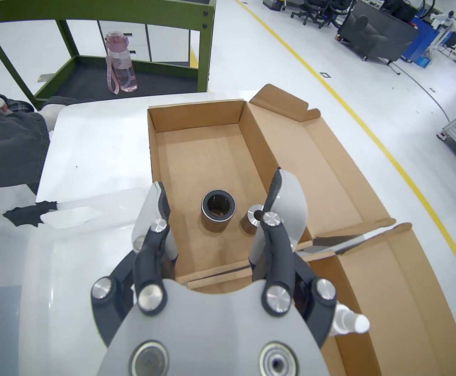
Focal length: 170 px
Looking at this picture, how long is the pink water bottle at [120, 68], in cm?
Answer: 21 cm
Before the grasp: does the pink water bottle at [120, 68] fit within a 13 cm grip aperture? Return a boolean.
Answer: true
